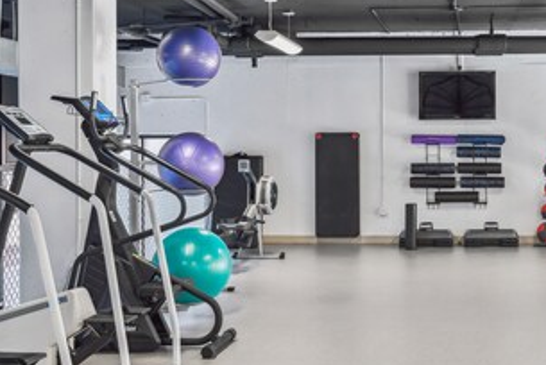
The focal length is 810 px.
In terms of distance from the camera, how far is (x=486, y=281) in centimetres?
863

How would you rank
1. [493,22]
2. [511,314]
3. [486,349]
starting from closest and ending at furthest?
1. [486,349]
2. [511,314]
3. [493,22]

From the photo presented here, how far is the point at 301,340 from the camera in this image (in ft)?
20.5

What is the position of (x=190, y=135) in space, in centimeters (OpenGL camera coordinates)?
(-80, 47, -822)

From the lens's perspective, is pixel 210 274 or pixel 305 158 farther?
pixel 305 158

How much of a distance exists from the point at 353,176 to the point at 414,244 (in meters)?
1.56

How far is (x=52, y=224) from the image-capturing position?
22.9ft

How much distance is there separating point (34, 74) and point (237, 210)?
592cm

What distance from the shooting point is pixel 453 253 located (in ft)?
36.3

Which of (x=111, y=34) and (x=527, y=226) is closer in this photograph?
(x=111, y=34)

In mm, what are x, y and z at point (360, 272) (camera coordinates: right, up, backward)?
(1037, -1063, -9596)

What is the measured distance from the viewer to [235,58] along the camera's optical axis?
42.4 ft

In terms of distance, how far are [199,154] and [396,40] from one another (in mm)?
4501

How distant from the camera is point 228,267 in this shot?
6.84 metres

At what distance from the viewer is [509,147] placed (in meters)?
12.2

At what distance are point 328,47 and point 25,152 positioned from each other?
7.25 metres

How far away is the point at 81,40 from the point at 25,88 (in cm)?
60

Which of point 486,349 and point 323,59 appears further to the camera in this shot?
point 323,59

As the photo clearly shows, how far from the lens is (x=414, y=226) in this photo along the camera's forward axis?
38.2 feet

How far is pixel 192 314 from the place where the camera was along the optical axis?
7344mm

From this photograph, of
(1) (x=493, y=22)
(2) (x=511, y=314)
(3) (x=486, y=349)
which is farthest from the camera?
(1) (x=493, y=22)

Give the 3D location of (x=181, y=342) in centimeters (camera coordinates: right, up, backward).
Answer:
(-63, -113, -599)

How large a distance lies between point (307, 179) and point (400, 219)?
1585mm
